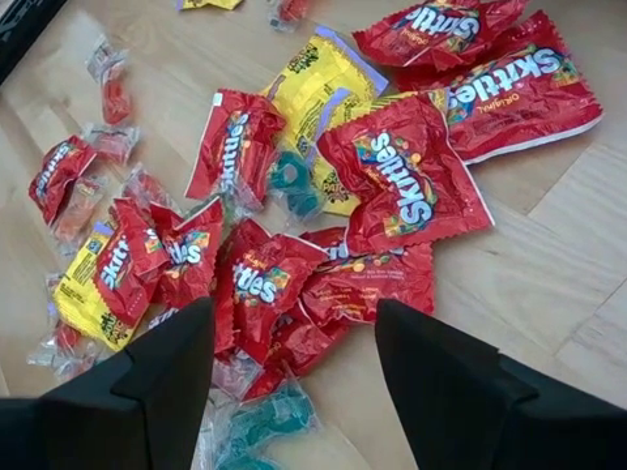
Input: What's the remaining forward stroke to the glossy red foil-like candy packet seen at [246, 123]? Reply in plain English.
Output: Around 205 mm forward.
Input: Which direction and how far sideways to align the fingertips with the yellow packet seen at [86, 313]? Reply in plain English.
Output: I'd say 134 mm left.
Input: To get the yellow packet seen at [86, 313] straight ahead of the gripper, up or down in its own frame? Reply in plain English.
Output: In the tool frame, the vertical direction toward the yellow packet seen at [86, 313] is down.
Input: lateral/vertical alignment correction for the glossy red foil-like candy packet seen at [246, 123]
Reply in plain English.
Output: Move 19 mm left and 28 mm up to align with the glossy red foil-like candy packet seen at [246, 123].
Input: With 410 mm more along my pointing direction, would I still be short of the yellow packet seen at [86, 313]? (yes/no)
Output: no
